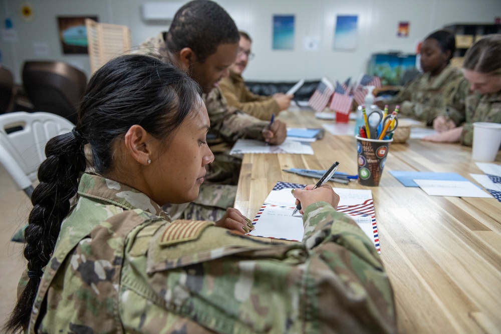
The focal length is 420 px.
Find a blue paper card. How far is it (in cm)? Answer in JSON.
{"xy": [424, 176], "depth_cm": 86.2}
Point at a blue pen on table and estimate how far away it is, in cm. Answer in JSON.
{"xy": [322, 172], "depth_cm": 87.8}
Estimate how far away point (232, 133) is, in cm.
123.3
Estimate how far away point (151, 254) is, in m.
0.482
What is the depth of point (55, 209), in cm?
61.4
